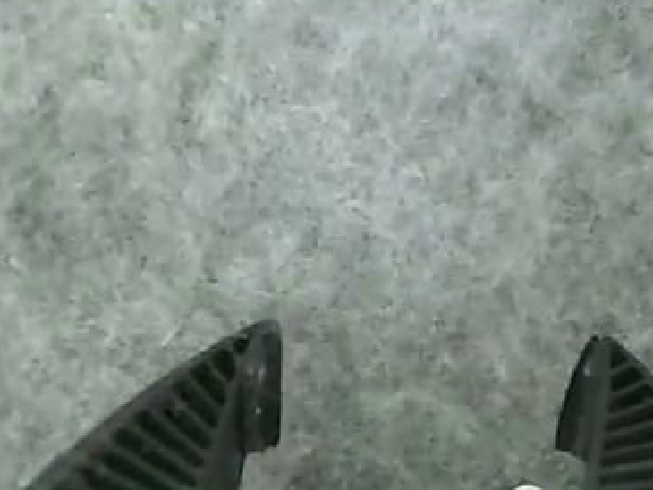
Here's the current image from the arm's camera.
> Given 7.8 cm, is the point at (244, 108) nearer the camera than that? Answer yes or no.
no
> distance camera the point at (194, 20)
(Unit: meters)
Roughly 0.135 m from the viewpoint.
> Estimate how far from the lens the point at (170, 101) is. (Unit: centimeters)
Estimated at 13.4 cm.
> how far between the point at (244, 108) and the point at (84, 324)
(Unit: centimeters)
The distance is about 4.4 cm.
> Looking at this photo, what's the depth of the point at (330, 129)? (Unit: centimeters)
It's 13.9 cm away.
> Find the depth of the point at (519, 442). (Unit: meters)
The point at (519, 442) sits about 0.143 m away.
